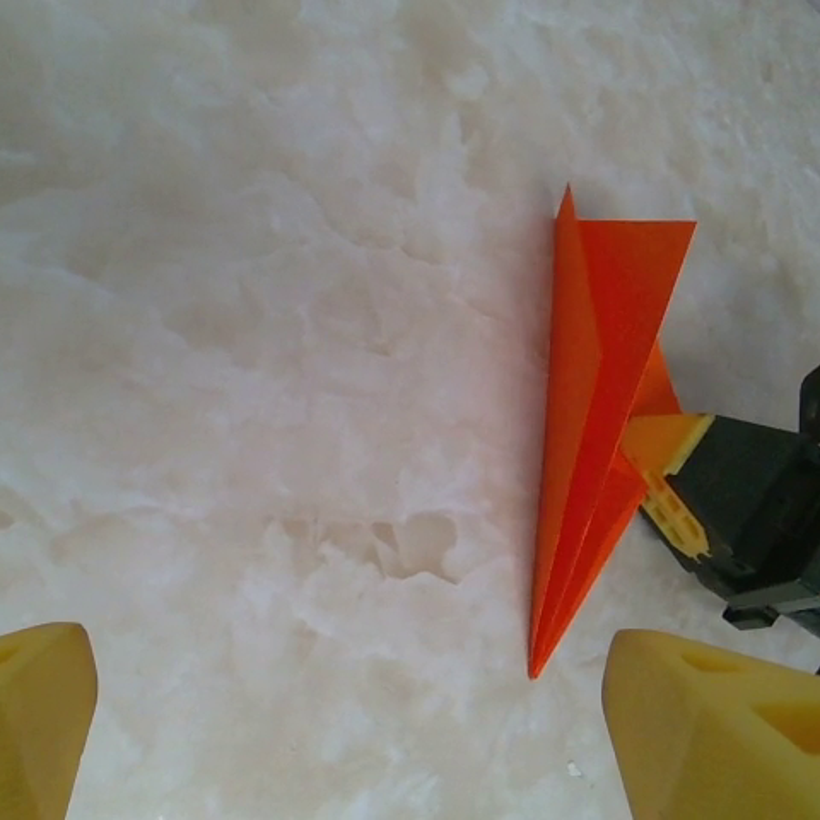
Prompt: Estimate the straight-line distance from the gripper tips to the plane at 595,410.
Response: 200 mm

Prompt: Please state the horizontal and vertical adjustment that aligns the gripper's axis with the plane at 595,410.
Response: right by 97 mm, down by 42 mm

